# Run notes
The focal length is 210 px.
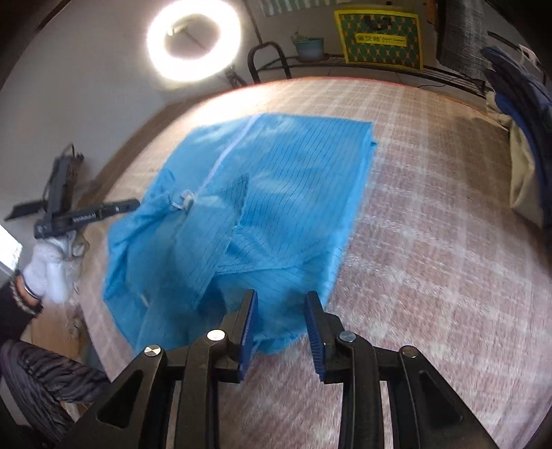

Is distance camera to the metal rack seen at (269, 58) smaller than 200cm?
yes
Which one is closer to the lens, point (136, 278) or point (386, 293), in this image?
point (386, 293)
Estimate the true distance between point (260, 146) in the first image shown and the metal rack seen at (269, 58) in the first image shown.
117.2cm
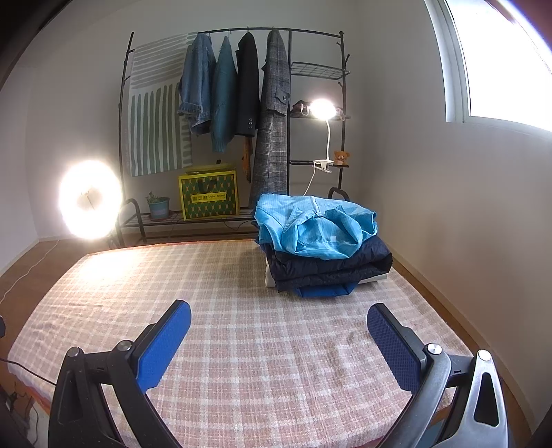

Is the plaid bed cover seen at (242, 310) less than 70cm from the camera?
yes
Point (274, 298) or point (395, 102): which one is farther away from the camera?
point (395, 102)
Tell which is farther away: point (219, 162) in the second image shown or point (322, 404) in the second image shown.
point (219, 162) in the second image shown
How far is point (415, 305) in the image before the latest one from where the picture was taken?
11.6cm
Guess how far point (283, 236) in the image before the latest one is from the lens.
14.2cm
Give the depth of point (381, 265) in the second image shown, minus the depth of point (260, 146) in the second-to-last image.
22.7cm
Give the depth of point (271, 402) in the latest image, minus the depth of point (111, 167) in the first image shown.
-130.8cm
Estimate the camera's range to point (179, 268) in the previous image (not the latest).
15.5cm
